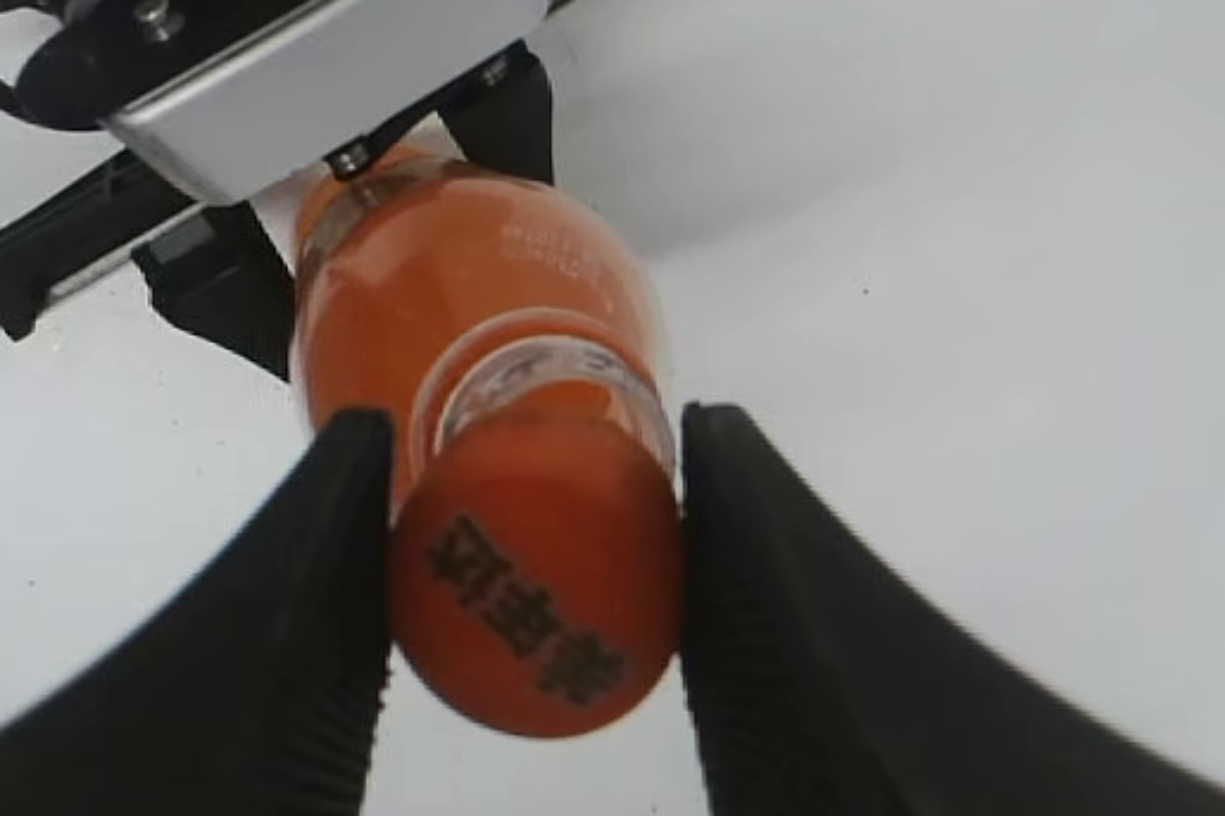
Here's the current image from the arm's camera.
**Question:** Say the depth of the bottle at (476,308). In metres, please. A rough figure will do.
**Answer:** 0.15 m

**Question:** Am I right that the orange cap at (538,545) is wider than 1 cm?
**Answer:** Yep

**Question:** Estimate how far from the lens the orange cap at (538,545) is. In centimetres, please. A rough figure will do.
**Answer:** 10 cm

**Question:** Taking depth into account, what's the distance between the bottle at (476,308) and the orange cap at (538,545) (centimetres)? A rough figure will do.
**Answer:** 5 cm

